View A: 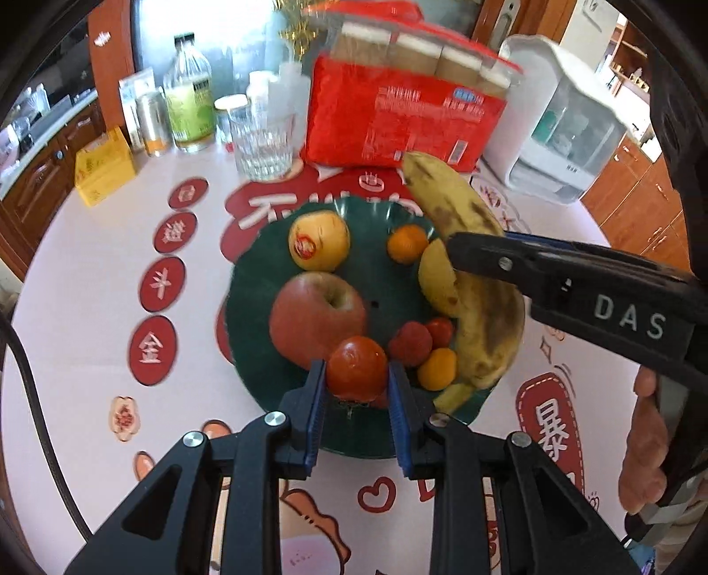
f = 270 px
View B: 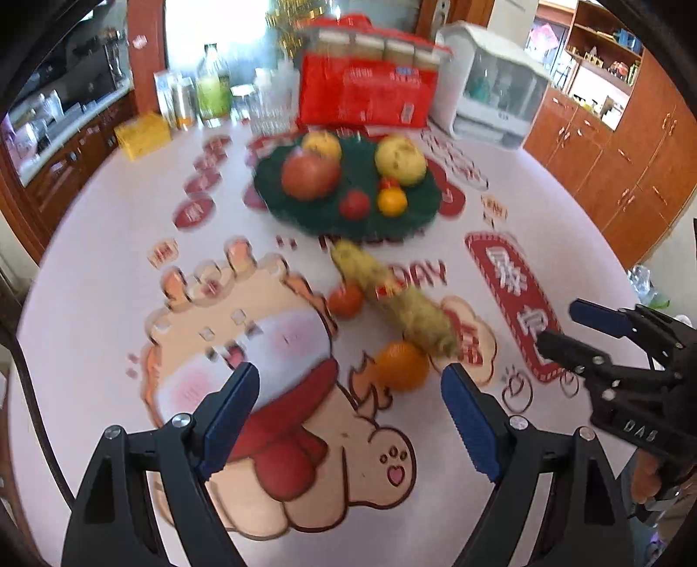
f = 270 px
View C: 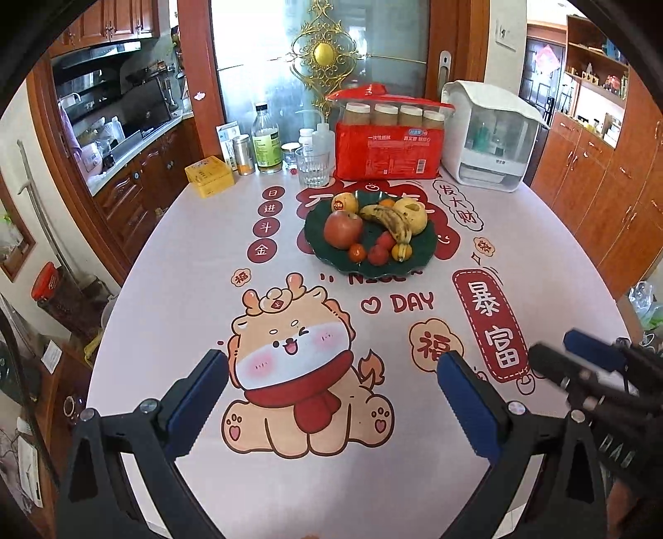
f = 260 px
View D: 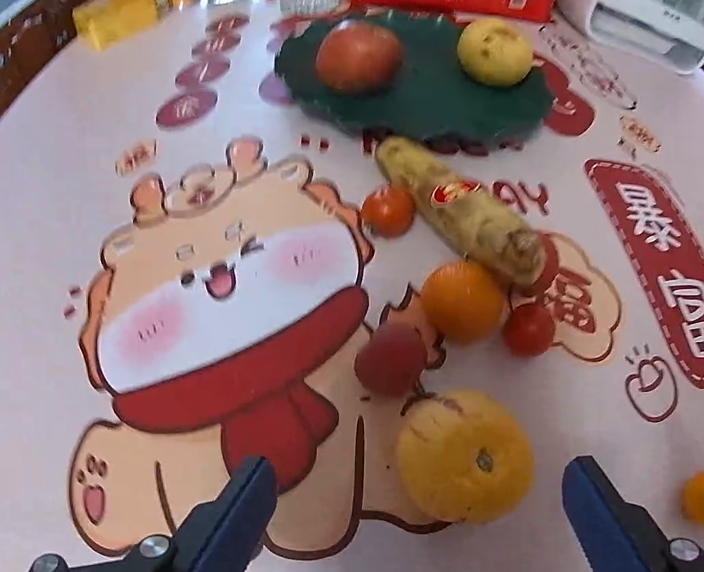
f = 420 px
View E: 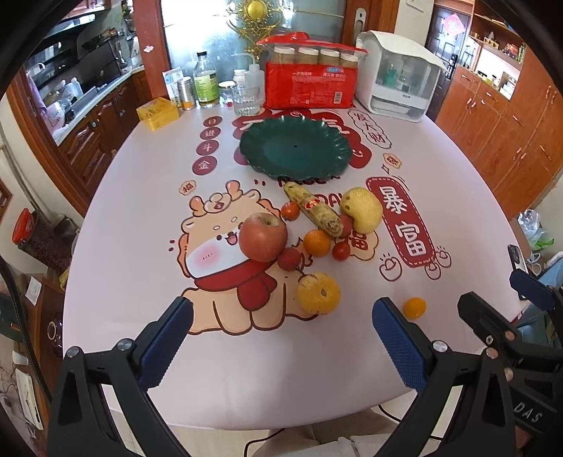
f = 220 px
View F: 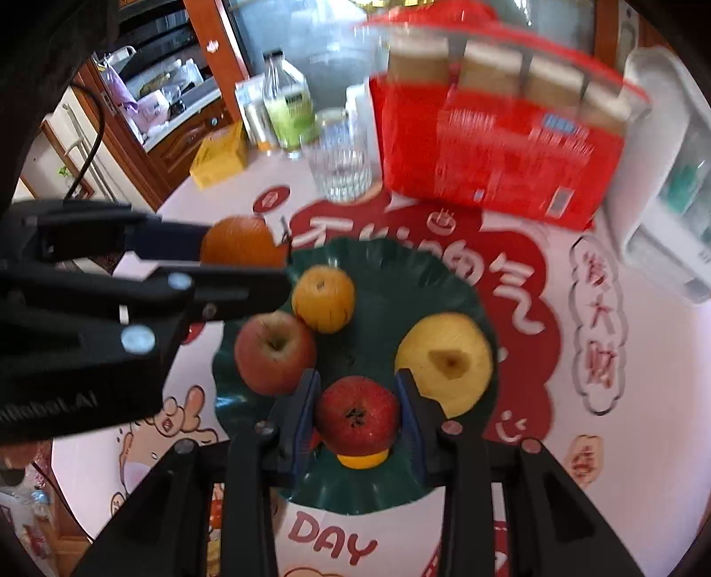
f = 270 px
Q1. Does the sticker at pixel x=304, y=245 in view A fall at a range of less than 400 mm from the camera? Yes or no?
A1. Yes.

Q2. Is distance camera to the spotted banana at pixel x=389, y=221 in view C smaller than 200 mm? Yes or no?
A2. No.

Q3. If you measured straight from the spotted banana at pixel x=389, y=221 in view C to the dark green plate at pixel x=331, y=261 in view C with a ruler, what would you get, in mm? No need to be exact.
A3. 114 mm.

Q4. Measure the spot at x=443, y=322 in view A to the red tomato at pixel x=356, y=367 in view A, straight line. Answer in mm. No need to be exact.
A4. 122 mm.

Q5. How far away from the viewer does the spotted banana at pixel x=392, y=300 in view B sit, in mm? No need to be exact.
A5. 200 mm.

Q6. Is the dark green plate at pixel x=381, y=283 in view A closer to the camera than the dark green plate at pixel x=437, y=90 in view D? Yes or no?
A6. Yes.

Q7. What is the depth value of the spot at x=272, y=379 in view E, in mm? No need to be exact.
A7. 231 mm.

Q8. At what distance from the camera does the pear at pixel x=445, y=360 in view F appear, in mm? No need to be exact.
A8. 160 mm.

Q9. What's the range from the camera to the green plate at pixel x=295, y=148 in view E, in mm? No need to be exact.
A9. 442 mm.

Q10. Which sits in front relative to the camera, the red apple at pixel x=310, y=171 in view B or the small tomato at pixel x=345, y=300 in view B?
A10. The small tomato.

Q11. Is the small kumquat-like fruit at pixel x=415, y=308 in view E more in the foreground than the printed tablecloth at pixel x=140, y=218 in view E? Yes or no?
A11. Yes.

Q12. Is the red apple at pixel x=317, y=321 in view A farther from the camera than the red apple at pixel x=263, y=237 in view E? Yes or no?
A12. No.

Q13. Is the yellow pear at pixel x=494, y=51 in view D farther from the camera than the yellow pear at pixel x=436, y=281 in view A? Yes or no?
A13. Yes.

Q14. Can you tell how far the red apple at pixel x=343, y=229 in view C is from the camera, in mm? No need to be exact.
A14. 398 mm.

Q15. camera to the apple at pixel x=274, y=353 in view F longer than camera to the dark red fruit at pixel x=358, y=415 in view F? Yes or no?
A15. Yes.

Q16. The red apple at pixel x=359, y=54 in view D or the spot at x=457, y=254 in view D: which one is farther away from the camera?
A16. The red apple at pixel x=359, y=54 in view D.

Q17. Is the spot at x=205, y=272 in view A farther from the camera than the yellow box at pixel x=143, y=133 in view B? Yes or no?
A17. No.

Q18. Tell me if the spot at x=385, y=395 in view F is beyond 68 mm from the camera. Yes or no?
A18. Yes.

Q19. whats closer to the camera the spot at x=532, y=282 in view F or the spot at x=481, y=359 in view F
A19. The spot at x=481, y=359 in view F.

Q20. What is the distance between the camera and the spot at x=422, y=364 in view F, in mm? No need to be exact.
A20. 162 mm.

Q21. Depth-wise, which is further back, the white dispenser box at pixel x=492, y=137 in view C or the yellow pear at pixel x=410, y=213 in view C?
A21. The white dispenser box.

